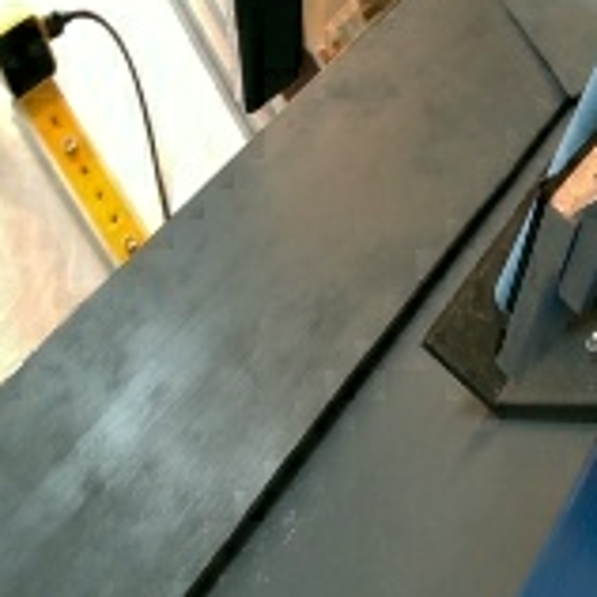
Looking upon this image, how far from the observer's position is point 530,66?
1.745 feet

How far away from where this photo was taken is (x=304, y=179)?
0.497 m

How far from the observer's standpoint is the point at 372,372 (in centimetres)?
40.5

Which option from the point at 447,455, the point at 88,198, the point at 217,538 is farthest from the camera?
the point at 88,198

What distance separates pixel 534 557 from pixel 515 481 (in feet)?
0.114

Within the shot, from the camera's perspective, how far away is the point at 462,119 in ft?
1.670

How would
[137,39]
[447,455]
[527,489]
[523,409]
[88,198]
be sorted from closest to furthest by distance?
[527,489], [523,409], [447,455], [88,198], [137,39]

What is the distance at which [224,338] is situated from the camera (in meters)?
0.426

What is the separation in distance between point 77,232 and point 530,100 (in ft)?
1.398

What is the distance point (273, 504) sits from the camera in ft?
1.208

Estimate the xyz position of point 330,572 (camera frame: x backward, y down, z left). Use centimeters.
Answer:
(-27.0, 9.5, -1.5)

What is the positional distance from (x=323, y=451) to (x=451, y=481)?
0.129 metres

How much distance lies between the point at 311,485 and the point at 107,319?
19.5 centimetres

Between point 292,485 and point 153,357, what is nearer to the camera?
point 292,485

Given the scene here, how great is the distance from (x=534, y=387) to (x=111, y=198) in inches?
16.04

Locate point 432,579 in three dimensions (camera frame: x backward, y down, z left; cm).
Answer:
(-21.7, 7.9, -5.1)

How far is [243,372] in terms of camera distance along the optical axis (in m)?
0.409

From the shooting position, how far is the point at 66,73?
0.566 meters

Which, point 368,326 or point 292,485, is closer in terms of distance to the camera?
point 292,485

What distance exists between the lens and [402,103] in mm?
529

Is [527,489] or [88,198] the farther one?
[88,198]

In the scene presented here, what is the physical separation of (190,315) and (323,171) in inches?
5.70

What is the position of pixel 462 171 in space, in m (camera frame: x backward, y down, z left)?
(-0.476, -0.077, -0.134)
